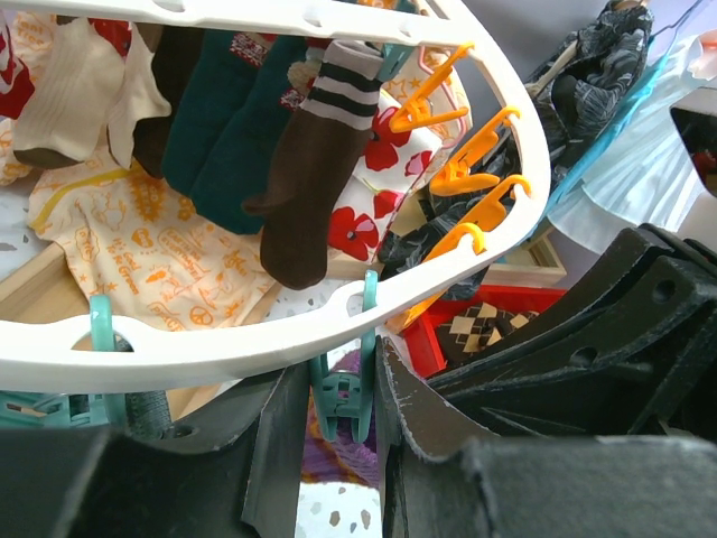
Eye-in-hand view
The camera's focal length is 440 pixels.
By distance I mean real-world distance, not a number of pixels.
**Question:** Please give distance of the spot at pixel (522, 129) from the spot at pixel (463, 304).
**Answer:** The distance of the spot at pixel (522, 129) from the spot at pixel (463, 304) is about 56.2 cm.

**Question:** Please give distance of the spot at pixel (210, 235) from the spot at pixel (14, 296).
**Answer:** The distance of the spot at pixel (210, 235) from the spot at pixel (14, 296) is about 21.9 cm.

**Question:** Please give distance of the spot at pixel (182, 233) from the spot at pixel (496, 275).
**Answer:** The distance of the spot at pixel (182, 233) from the spot at pixel (496, 275) is about 55.1 cm.

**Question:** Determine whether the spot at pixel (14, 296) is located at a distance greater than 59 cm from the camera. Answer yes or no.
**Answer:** No.

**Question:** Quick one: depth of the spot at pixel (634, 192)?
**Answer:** The estimated depth of the spot at pixel (634, 192) from the camera is 63.1 cm.

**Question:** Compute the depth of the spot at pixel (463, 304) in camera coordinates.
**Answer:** Looking through the camera, the spot at pixel (463, 304) is about 73.5 cm away.

